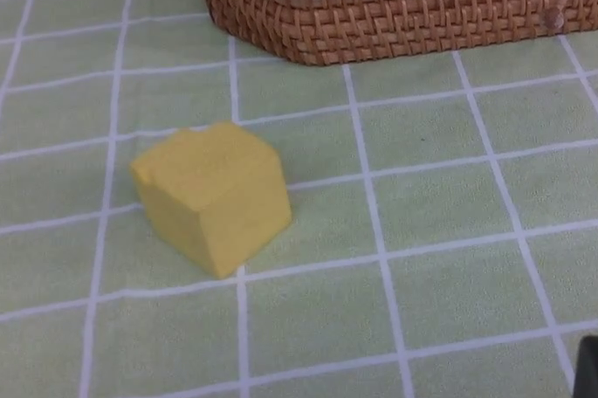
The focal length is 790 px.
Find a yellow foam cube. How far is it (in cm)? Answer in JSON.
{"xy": [211, 188], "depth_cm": 24.5}
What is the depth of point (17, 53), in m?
0.355
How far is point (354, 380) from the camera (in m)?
0.235
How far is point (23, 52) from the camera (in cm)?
35.6
